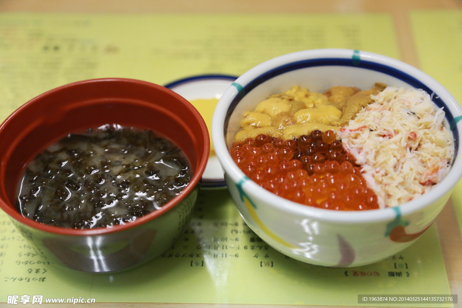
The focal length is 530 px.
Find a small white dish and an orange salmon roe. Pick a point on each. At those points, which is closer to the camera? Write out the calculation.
Small white dish: at (205, 93), depth ~ 36.3 cm
Orange salmon roe: at (307, 170), depth ~ 26.9 cm
Depths: 26.9 < 36.3
Closer: orange salmon roe
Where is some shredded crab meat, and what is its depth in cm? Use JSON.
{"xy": [400, 145], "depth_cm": 26.8}
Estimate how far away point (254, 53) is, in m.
0.412
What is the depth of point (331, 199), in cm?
25.1
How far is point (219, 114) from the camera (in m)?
0.278
